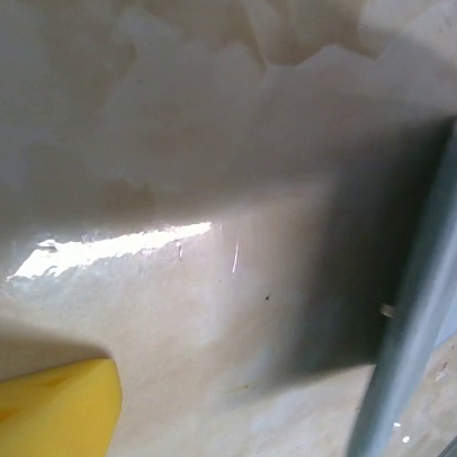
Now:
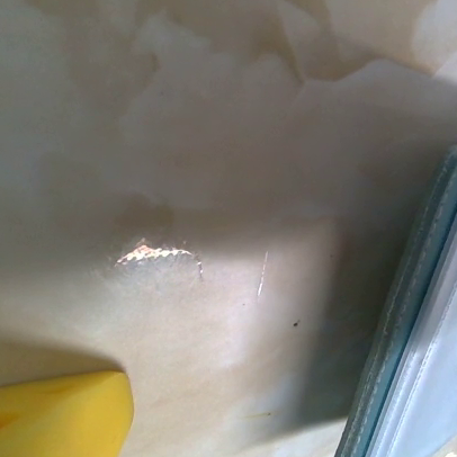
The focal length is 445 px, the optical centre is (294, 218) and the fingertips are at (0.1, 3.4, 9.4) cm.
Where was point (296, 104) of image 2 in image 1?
[261, 88]
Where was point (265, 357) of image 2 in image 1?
[241, 331]
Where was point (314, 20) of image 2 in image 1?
[274, 9]
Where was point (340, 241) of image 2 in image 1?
[305, 217]
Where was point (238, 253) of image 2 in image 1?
[213, 233]
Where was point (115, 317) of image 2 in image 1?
[101, 304]
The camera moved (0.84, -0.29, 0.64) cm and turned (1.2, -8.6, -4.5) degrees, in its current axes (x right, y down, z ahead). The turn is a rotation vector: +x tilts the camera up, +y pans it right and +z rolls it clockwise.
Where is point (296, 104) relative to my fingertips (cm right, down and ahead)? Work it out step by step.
In image 1: (261, 88)
Lens distortion: small
With the camera's turn undone = (261, 88) rotated by (-1.2, 8.6, 4.5) degrees = (338, 98)
Parallax in x = 338 − 296 = 42 px
Pixels from centre = 338 − 294 = 44 px
Depth = (focal length × move right − pixels from centre × move ahead) ÷ parallax = (445 × 0.84 − 44 × 0.64) ÷ 42 = (373.8 − 28.16) ÷ 42 = 345.64 ÷ 42 = 8.2 cm
Right of the camera = (x − centre x) × depth ÷ focal length = (296 − 294) × 8.2 ÷ 445 = 0.0 cm
Down from the camera = (y − centre y) × depth ÷ focal length = (104 − 218) × 8.2 ÷ 445 = -2.1 cm
From the fingertips = (right, down, depth) − fingertips = (0.0, -2.1, 8.2) − (0.1, 3.4, 9.4) = (-0.1, -5.5, -1.2) cm
Between the fingers? no
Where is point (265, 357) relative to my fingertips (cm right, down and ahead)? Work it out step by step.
In image 1: (241, 331)
Lens distortion: small
With the camera's turn undone = (241, 331) rotated by (-1.2, 8.6, 4.5) degrees = (299, 338)
Parallax in x = 299 − 265 = 34 px
Pixels from centre = 299 − 294 = 5 px
Depth = (focal length × move right − pixels from centre × move ahead) ÷ parallax = (445 × 0.84 − 5 × 0.64) ÷ 34 = (373.8 − 3.2) ÷ 34 = 370.6 ÷ 34 = 10.9 cm
Right of the camera = (x − centre x) × depth ÷ focal length = (265 − 294) × 10.9 ÷ 445 = -0.7 cm
Down from the camera = (y − centre y) × depth ÷ focal length = (357 − 218) × 10.9 ÷ 445 = 3.4 cm
From the fingertips = (right, down, depth) − fingertips = (-0.7, 3.4, 10.9) − (0.1, 3.4, 9.4) = (-0.8, 0.0, 1.5) cm
Between the fingers? maybe
